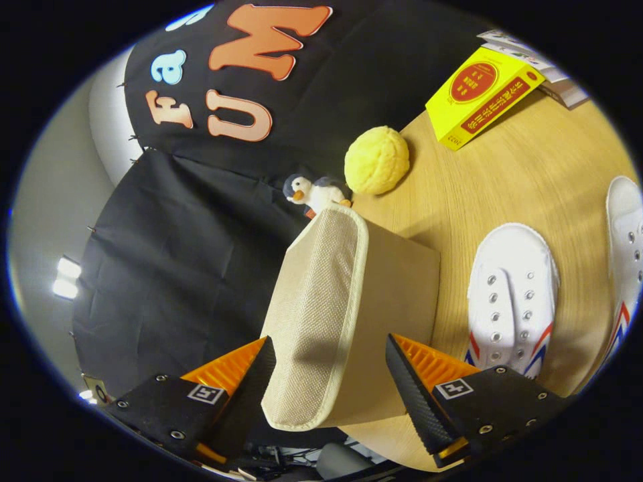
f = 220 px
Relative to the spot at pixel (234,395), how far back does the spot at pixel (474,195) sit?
0.170 m
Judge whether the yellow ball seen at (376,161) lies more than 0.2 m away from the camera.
Yes
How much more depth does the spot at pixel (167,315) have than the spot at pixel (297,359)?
0.649 m
